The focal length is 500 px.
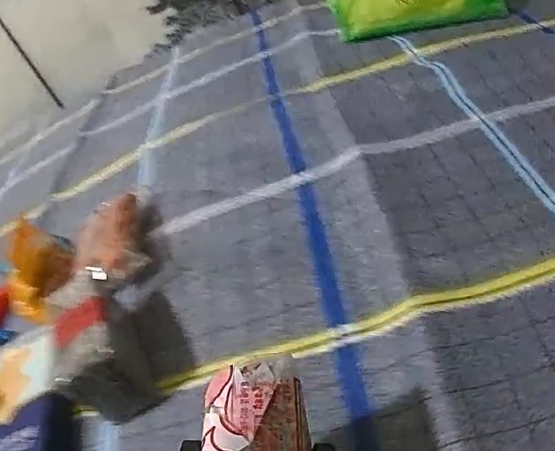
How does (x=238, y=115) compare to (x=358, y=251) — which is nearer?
(x=358, y=251)

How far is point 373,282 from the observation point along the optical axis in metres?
0.192

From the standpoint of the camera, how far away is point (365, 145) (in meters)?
0.266

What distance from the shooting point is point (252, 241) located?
0.788 feet

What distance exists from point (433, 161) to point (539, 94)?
0.283 ft

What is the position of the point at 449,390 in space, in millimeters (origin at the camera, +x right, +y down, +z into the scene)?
(56, 51, 146)

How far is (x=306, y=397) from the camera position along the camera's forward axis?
0.164 m

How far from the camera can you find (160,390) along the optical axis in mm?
191

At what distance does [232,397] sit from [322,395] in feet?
0.216

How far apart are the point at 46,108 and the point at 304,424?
1231 mm

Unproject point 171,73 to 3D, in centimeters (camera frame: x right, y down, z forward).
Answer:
(-11.1, -16.8, 51.3)

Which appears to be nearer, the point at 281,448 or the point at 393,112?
the point at 281,448

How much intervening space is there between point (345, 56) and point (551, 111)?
0.174 m

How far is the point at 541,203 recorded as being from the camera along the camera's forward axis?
0.190 meters

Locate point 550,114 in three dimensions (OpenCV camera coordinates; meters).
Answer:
(0.144, -0.065, 0.231)

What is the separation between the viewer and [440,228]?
20.0 centimetres

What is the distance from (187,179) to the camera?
1.028 ft

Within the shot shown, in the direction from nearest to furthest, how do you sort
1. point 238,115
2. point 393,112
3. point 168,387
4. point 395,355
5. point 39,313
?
point 395,355 → point 168,387 → point 39,313 → point 393,112 → point 238,115

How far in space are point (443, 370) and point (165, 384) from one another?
0.112m

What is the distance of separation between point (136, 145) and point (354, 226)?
9.38 inches

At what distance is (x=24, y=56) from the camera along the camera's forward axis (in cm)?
103.9

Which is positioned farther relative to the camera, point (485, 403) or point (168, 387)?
point (168, 387)

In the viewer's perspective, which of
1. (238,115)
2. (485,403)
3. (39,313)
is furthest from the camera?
(238,115)
